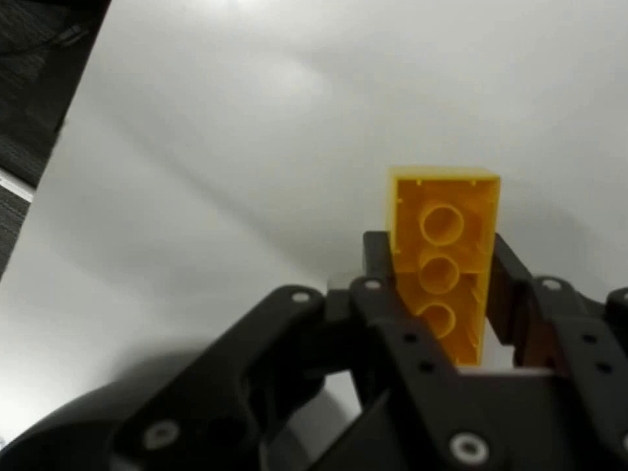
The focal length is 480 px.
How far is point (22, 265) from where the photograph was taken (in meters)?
0.26

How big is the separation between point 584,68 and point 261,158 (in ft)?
0.47

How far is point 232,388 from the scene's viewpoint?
0.09 metres

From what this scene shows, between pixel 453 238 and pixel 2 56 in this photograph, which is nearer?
pixel 453 238

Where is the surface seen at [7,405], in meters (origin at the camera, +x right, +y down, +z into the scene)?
(-0.180, 0.100, 0.295)

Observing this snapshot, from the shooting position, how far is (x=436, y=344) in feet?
0.31

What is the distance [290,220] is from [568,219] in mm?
128

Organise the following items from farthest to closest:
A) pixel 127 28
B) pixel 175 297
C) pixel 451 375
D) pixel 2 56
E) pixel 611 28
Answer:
pixel 2 56 → pixel 175 297 → pixel 127 28 → pixel 611 28 → pixel 451 375

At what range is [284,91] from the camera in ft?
0.69

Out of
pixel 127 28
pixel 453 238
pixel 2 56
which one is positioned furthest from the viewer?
pixel 2 56

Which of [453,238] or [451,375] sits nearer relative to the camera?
[451,375]

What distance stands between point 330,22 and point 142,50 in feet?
0.27

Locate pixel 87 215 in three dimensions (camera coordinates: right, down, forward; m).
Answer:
(-0.111, -0.010, 0.244)

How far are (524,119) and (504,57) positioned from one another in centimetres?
2.7

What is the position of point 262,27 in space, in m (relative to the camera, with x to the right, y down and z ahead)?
(-0.021, -0.087, 0.202)

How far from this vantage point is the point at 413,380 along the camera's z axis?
0.08m

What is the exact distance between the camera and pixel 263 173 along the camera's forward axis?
0.736 ft

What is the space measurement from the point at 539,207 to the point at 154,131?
0.586 feet

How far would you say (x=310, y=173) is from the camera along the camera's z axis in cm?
22.1

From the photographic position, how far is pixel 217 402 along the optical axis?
8.6 cm

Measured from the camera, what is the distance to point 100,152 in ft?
0.76

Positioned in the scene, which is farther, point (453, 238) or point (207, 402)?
point (453, 238)

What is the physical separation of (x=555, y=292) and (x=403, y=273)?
45mm
